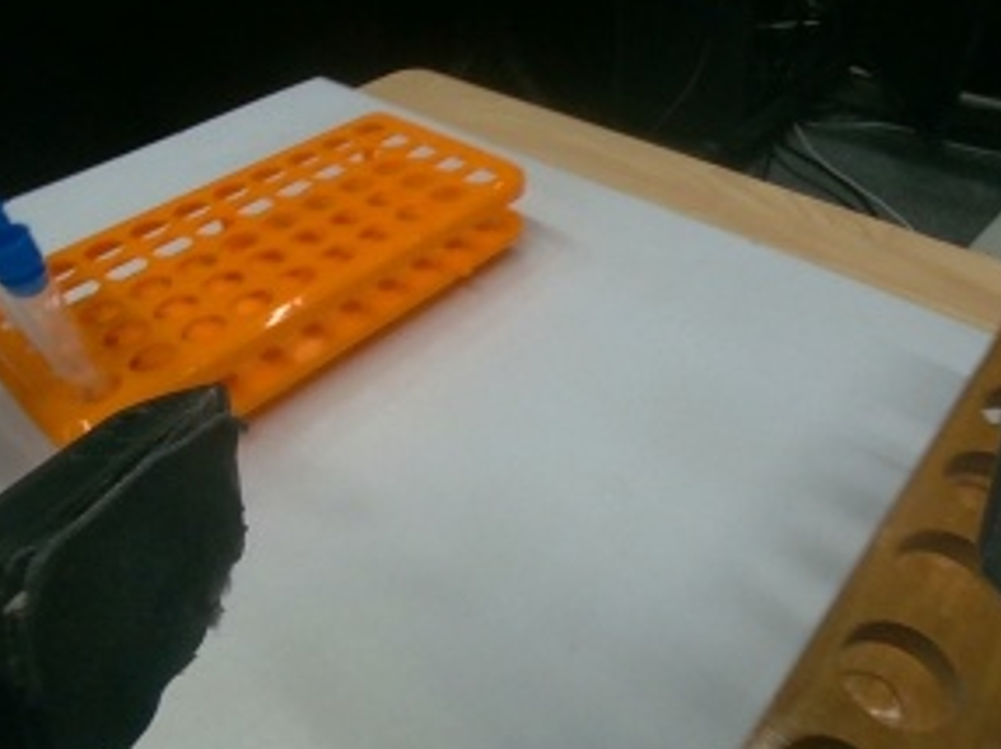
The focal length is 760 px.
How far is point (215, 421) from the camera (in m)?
0.08
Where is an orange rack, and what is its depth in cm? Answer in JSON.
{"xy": [225, 292], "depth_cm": 32.9}
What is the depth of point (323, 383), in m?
0.35
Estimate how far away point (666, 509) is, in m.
0.29
